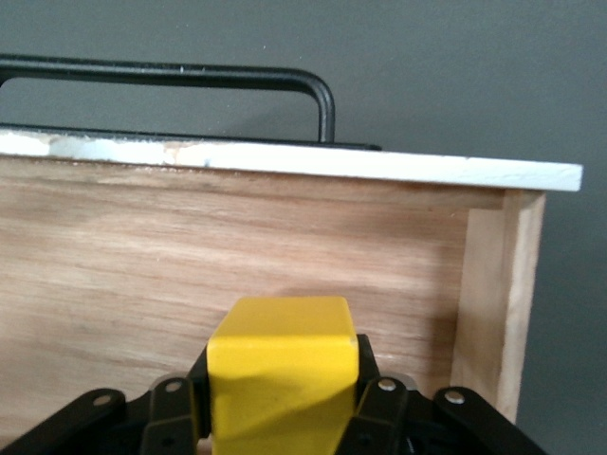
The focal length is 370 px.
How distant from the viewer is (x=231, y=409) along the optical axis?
12.2 cm

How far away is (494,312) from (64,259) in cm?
21.8

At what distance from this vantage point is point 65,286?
20.1cm

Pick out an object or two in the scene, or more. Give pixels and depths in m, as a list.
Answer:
- yellow block (283, 370): 0.121 m
- handle (191, 77): 0.155 m

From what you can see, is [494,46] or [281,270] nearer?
[281,270]

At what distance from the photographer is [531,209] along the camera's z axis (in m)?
0.14

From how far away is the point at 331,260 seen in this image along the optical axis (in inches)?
7.64

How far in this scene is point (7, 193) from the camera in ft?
0.64

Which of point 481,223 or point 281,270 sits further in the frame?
point 281,270

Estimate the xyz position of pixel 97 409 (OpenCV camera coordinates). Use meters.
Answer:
(-0.060, 0.051, 0.104)

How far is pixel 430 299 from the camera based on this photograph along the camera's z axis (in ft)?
0.64

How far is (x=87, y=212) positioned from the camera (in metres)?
0.20

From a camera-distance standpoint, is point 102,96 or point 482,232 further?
point 102,96

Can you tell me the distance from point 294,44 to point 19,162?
208 mm

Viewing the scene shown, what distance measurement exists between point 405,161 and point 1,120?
1.141ft

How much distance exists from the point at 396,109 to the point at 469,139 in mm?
63

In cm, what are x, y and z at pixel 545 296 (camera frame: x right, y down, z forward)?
(20.3, 5.7, 30.8)

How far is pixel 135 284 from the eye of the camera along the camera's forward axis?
0.654 ft
